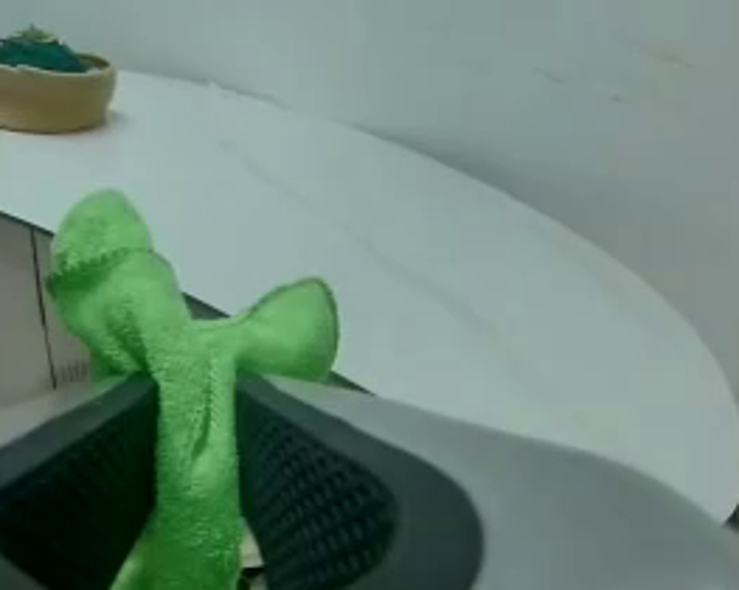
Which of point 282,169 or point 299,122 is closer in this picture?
point 282,169

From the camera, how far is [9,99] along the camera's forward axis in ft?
1.162

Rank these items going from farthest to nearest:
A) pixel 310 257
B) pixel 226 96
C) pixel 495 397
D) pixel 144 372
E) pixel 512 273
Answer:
1. pixel 226 96
2. pixel 512 273
3. pixel 310 257
4. pixel 495 397
5. pixel 144 372

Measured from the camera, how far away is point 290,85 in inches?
28.06

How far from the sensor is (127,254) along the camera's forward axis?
11.3 cm

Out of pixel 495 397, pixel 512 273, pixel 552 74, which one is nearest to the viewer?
pixel 495 397

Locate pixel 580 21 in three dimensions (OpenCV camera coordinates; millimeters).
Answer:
(348, -373, 573)

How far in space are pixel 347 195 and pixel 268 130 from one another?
0.679 feet

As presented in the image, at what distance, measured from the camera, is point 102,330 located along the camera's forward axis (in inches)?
4.38

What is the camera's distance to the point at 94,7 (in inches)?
26.50

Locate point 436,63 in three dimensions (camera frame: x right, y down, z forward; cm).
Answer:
(13.1, -36.1, 64.9)

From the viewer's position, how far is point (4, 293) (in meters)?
0.457

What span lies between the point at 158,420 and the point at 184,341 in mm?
22

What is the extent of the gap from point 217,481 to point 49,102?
1.708ft

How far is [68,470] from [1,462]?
1.3 cm

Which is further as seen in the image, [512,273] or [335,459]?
[512,273]

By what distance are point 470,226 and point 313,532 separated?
1.662ft

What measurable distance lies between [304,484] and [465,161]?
28.13 inches

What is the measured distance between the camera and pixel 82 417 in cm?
7.7

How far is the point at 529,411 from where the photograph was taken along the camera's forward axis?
1.128 ft

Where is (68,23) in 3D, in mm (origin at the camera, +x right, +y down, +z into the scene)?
(-706, -656, 707)

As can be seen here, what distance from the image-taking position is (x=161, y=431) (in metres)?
0.106

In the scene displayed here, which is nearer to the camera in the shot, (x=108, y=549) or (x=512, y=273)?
(x=108, y=549)
